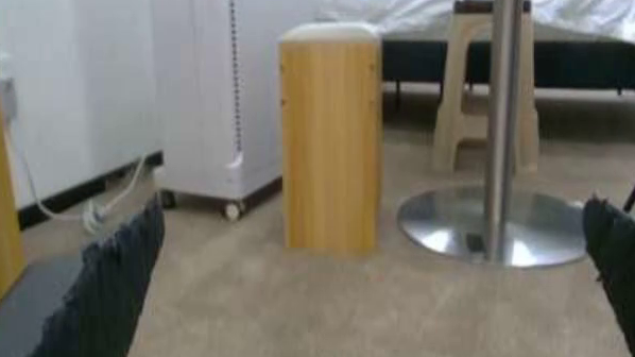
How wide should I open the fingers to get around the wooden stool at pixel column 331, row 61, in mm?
239 millimeters.
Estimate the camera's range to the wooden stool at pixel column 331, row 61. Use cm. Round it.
122 centimeters.
